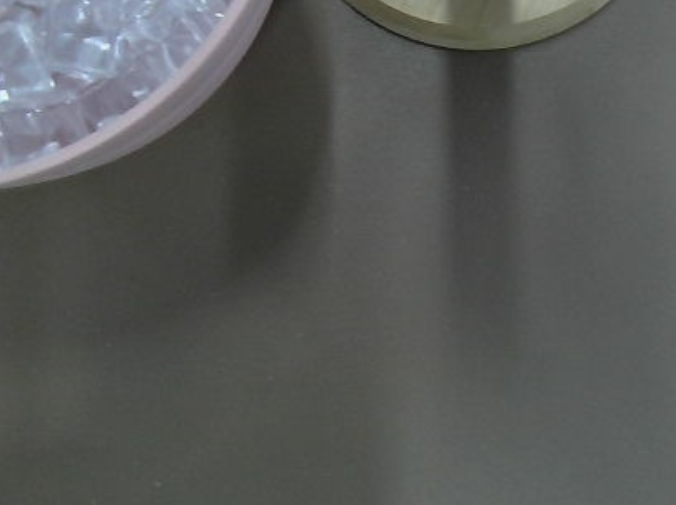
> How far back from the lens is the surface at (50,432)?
~30.0cm
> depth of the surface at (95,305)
~30.1cm
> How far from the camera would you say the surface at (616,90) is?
~28.5cm
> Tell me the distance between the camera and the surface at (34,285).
~30.4cm
